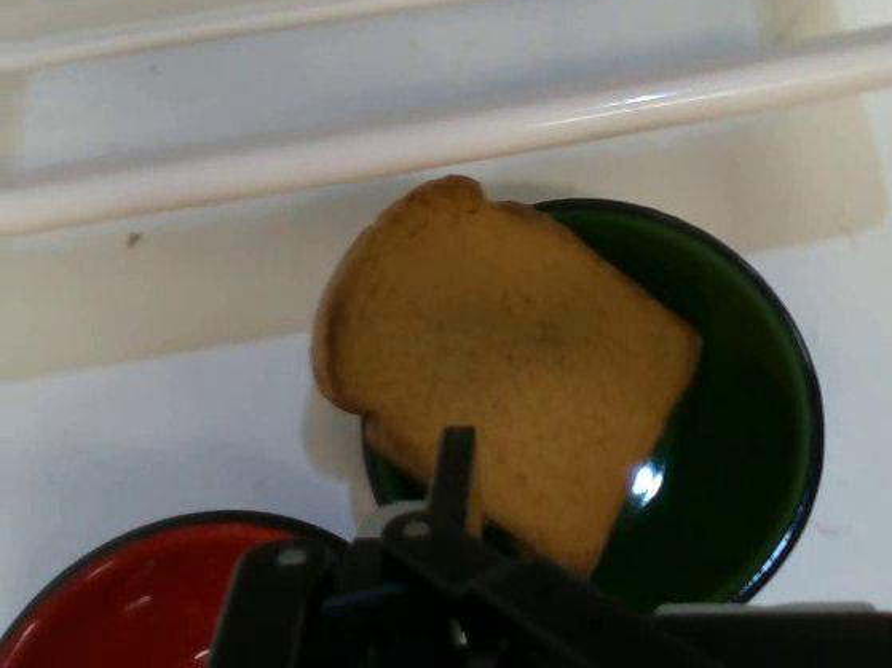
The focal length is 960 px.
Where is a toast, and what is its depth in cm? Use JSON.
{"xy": [469, 313], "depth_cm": 32.4}
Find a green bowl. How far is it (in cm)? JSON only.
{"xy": [714, 517], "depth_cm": 33.5}
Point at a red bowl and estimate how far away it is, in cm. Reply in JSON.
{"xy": [139, 600], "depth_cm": 32.9}
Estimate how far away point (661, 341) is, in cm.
35.0
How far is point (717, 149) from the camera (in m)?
0.418
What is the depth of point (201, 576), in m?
0.330
